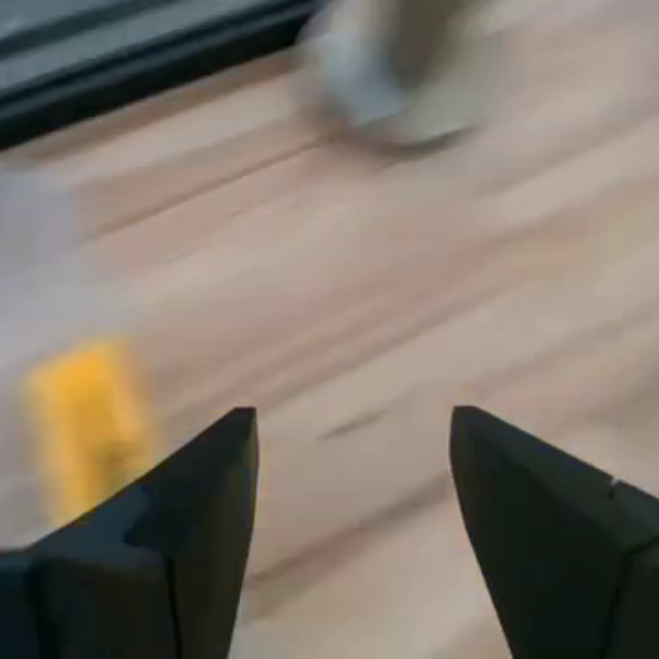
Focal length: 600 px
How far must you still advance to be level with the yellow marker at <90, 418>?
A) 186 mm
B) 67 mm
C) 310 mm
D) 111 mm
D
Where does the yellow marker at <90, 418> sit, left or right, with respect to the gripper?
A) right
B) left
B
